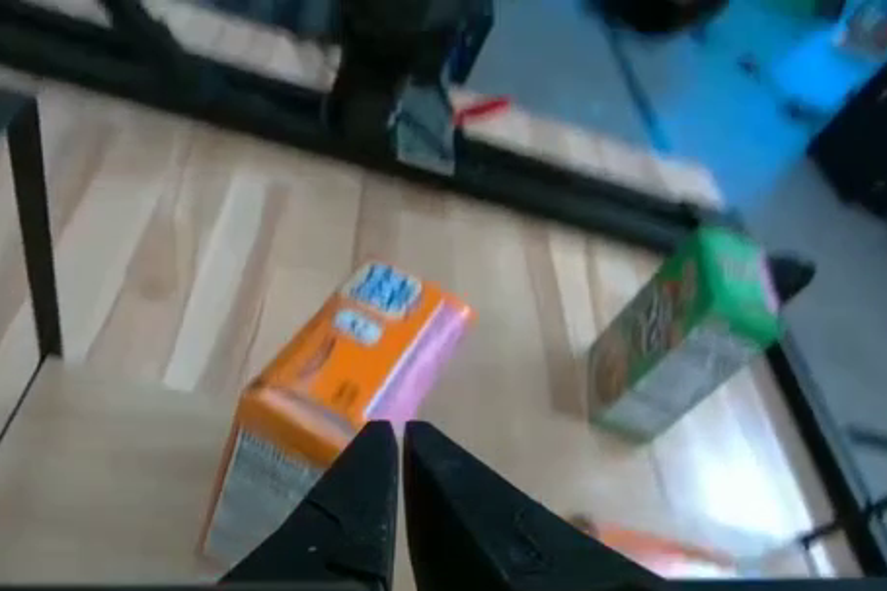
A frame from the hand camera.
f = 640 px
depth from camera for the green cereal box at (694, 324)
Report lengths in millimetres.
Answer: 340
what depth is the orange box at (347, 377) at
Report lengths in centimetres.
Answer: 16.7
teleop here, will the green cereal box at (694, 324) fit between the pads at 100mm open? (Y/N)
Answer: Y
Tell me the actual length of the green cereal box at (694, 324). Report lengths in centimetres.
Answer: 13.6
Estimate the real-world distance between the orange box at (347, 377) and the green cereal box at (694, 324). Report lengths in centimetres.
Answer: 25.5
